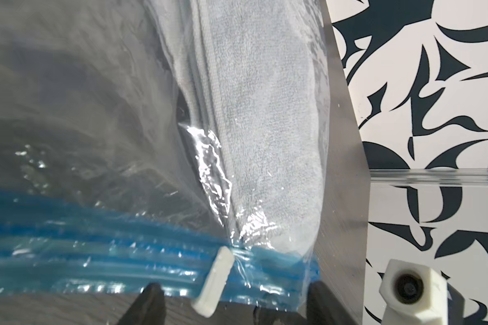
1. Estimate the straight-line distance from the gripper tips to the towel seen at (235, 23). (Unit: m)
About 0.141 m
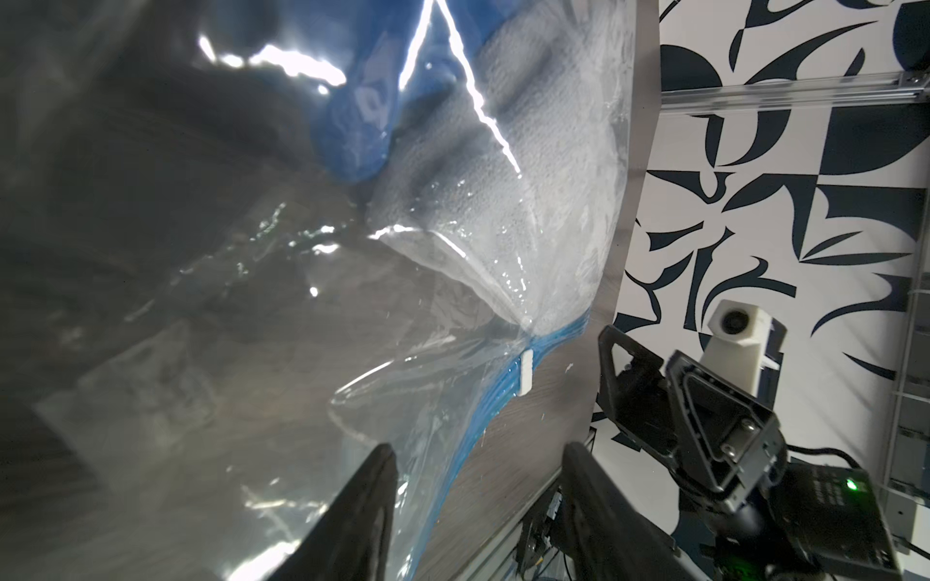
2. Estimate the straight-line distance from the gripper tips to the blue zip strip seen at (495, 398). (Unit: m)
About 0.168 m
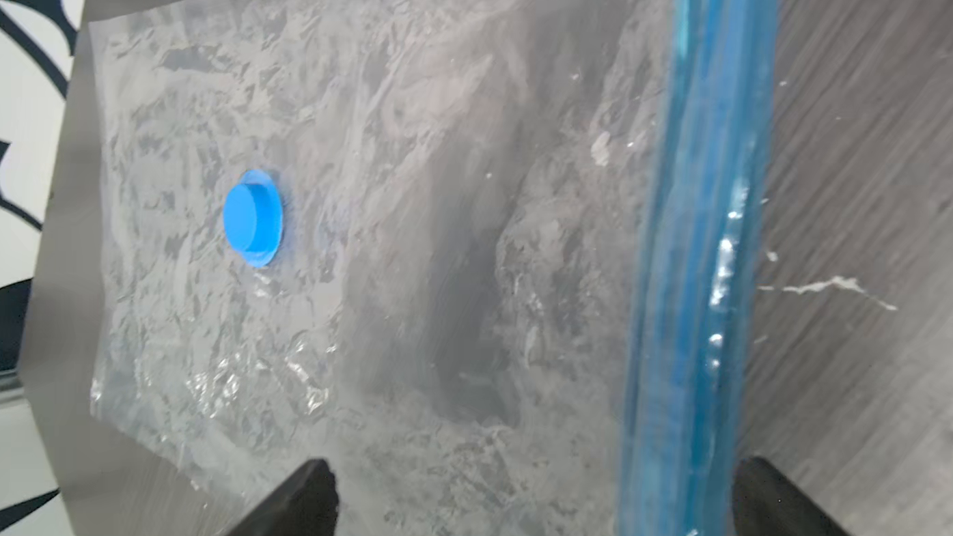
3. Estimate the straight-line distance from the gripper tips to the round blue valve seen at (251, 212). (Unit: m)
About 0.223 m
